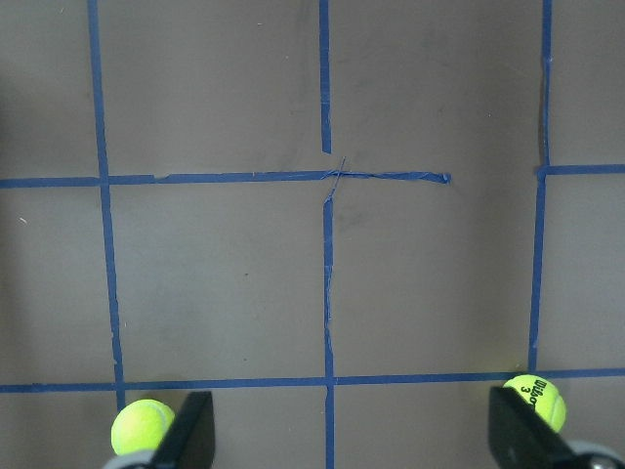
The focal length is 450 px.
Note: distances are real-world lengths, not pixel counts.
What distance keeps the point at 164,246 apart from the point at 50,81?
0.693ft

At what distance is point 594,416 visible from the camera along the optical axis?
0.54m

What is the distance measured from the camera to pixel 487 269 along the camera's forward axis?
0.51 m

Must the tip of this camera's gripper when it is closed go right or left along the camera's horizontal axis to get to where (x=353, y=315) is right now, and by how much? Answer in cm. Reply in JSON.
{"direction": "right", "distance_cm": 3.3}

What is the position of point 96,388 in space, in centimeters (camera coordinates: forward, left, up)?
(52.4, 25.2, -17.7)

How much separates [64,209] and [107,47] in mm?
180

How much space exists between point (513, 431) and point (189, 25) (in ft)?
1.58

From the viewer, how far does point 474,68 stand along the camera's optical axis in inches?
19.09

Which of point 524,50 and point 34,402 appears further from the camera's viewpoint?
point 34,402

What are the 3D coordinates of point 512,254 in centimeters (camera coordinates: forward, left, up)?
(51.2, -22.4, -2.1)

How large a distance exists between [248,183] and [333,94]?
5.21 inches

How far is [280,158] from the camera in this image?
494 millimetres

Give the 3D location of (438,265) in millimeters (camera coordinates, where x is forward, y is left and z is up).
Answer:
(512, -141, -33)

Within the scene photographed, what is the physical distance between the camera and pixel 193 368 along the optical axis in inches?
20.58

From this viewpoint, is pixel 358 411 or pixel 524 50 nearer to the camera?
pixel 524 50

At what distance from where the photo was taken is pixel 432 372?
528 millimetres

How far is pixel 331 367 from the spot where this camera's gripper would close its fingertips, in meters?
0.38

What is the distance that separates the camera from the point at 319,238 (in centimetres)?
50.6

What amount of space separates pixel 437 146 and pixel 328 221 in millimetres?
145

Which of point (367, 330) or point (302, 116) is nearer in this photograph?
point (302, 116)

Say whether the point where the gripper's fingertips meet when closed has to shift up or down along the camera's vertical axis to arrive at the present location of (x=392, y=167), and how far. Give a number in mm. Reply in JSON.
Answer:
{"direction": "up", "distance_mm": 133}

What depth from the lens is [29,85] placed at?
1.575 ft

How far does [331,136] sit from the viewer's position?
49.2cm

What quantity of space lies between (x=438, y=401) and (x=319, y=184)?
0.29 m

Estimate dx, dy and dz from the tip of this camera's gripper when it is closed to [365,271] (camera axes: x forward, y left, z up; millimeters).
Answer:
(351, -46, 18)
